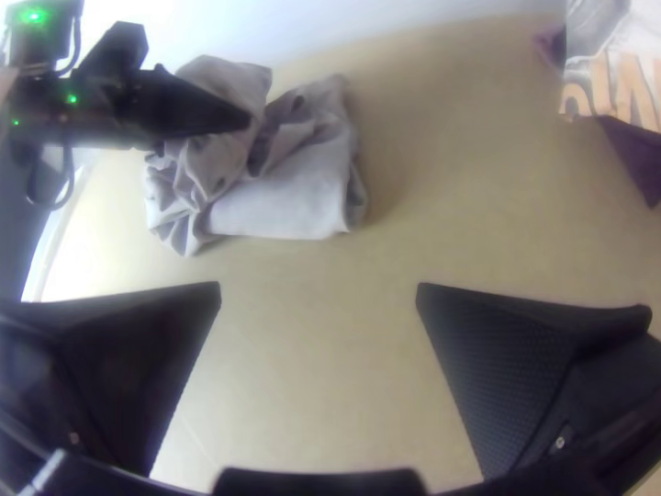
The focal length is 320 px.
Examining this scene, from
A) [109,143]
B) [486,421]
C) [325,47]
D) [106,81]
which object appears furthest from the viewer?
[325,47]

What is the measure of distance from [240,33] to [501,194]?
21.65 inches

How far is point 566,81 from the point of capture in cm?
17.1

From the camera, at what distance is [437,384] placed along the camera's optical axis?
0.192 meters

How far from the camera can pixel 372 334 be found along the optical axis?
0.742 ft

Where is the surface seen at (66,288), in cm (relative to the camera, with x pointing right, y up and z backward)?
(-54.4, -10.6, -48.2)

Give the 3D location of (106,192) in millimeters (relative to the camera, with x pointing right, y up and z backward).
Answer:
(-492, 107, -557)

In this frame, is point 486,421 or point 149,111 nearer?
point 486,421

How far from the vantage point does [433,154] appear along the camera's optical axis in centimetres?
26.5

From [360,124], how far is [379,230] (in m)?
0.131

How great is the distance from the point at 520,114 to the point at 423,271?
0.180 metres

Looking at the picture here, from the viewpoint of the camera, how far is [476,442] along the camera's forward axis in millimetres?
72

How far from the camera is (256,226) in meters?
0.287

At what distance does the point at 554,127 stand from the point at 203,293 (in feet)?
0.988

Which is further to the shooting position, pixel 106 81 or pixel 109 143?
pixel 109 143

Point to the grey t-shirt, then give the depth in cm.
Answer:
[278, 203], 27.2 cm

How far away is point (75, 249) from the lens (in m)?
0.529

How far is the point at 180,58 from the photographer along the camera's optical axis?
546 millimetres
